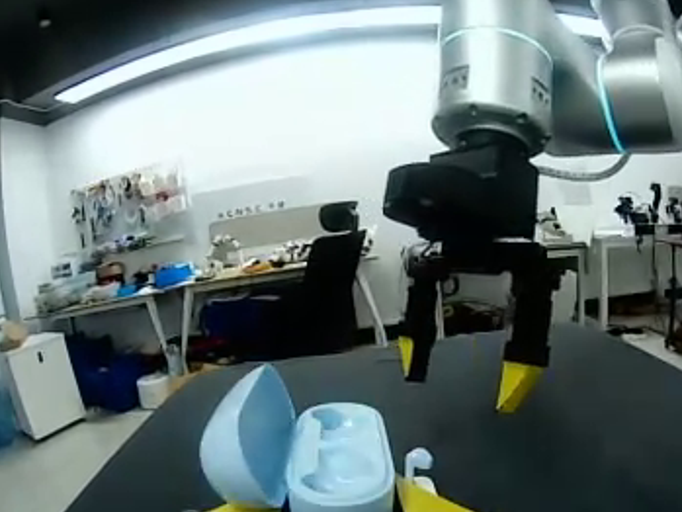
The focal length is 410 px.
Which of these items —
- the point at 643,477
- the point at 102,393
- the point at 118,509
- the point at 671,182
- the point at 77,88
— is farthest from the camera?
the point at 671,182

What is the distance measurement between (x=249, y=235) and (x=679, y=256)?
10.913 ft

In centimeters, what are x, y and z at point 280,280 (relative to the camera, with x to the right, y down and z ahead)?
(-39.2, 15.4, 266.0)

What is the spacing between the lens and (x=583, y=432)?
310 mm

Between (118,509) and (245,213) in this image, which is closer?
(118,509)

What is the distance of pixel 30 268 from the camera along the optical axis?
281.0 cm

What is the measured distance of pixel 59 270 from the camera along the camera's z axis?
301.6 centimetres

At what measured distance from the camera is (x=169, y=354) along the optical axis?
100.53 inches

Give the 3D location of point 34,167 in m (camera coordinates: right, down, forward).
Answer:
(-2.817, -0.959, 3.004)

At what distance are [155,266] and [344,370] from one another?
2.934 meters

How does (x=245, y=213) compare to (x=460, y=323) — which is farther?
(x=245, y=213)

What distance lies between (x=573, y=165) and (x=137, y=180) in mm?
3394

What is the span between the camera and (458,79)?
10.99 inches

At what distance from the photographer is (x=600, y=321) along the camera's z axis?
8.704 ft

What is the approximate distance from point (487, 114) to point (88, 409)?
9.931ft

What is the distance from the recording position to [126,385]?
2.338 metres

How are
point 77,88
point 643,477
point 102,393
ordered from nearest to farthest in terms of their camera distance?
1. point 643,477
2. point 102,393
3. point 77,88

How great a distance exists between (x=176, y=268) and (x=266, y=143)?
115.8 cm

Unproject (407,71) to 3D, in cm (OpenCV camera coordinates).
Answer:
(51.1, -149.0, 303.7)

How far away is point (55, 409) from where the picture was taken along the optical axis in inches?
80.54

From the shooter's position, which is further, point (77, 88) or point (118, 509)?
point (77, 88)

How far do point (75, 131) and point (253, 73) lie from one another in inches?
68.96

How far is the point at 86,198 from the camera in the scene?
313.3 centimetres
